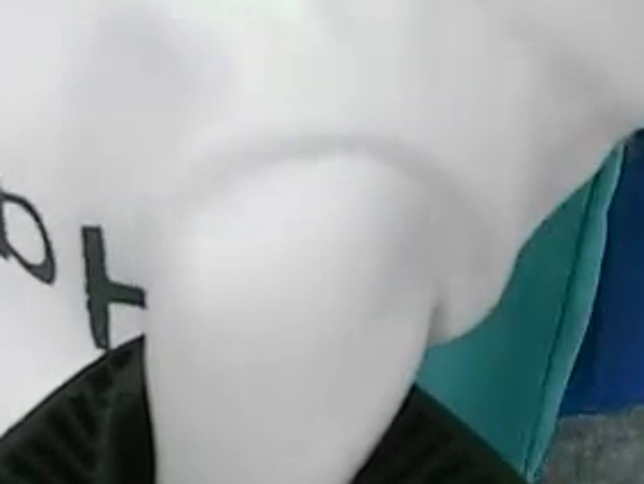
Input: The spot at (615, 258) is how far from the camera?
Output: 22.5 cm
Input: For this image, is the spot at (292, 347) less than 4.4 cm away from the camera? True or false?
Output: false
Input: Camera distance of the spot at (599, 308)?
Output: 22.8 cm
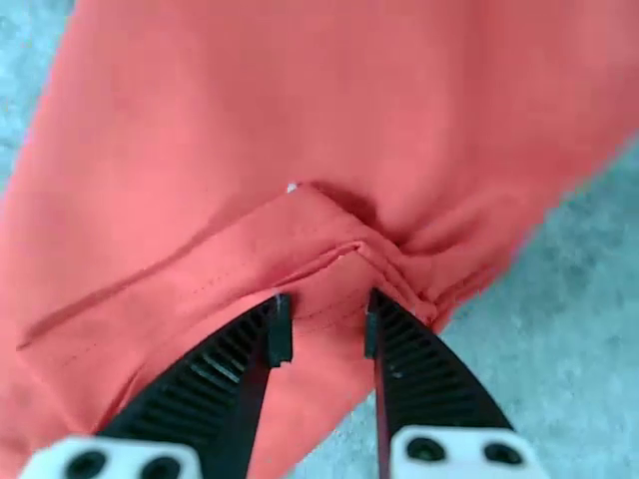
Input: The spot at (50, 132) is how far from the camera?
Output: 14.3 cm
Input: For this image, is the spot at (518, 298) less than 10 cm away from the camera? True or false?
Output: false
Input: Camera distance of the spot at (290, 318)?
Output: 12.3 cm
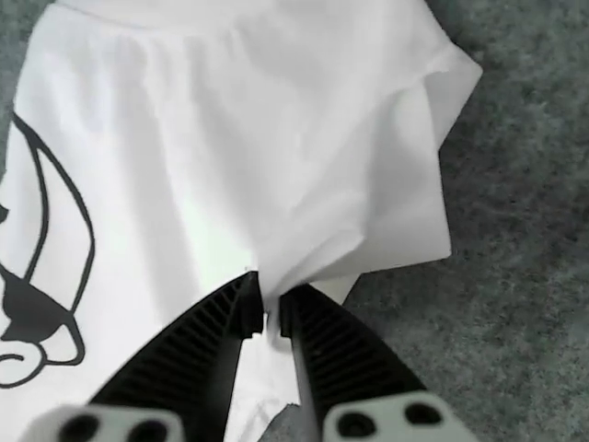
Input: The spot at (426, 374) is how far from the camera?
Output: 17.2 cm
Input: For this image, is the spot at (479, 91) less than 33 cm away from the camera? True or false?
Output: true
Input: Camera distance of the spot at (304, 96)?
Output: 14.7 cm
